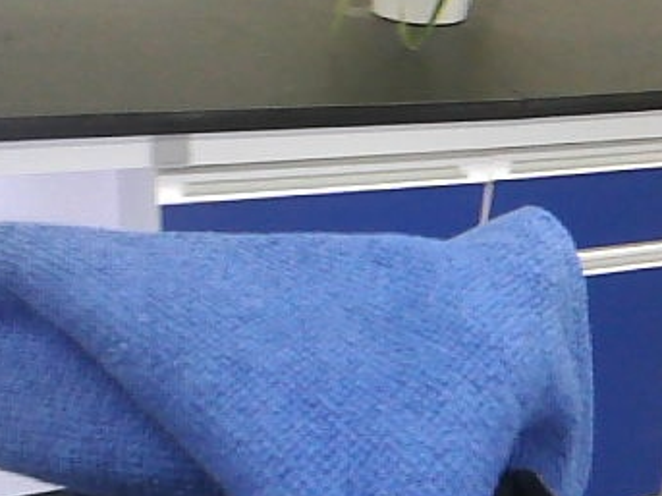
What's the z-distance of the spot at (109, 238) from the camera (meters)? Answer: 0.133
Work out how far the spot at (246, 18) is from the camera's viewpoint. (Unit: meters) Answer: 1.349
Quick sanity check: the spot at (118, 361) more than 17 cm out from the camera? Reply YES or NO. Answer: NO
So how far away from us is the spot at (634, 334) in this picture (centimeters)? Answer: 133.2
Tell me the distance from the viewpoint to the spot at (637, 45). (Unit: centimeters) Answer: 135.4
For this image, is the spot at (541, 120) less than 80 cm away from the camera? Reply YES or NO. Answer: NO
